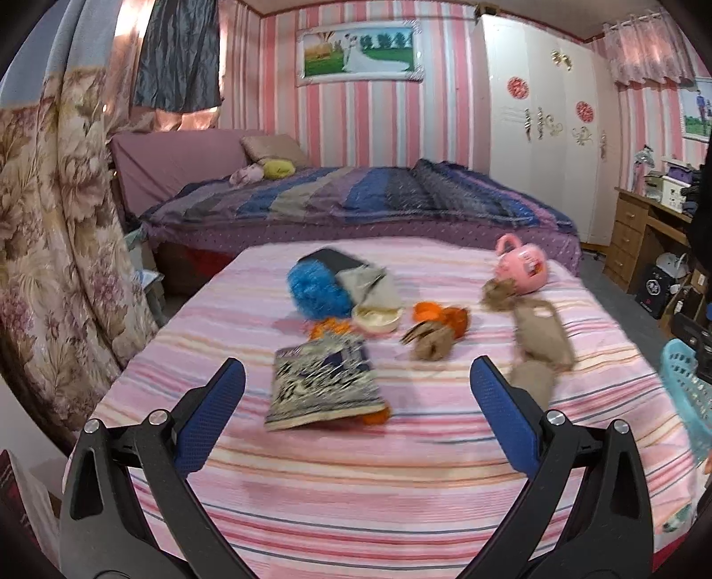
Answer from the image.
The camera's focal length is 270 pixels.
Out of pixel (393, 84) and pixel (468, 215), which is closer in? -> Pixel (468, 215)
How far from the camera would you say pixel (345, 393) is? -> 210 millimetres
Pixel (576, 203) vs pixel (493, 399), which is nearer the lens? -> Pixel (493, 399)
